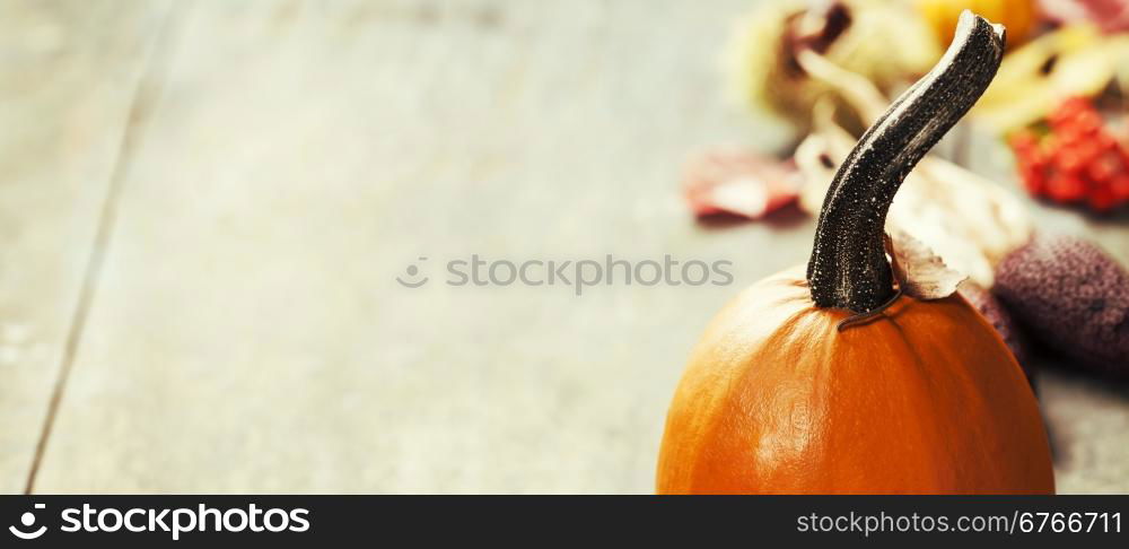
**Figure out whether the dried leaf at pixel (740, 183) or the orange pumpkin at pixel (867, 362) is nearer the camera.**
the orange pumpkin

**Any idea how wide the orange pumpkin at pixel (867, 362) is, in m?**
0.104 meters

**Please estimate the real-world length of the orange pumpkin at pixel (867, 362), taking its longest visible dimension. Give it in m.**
0.158 meters

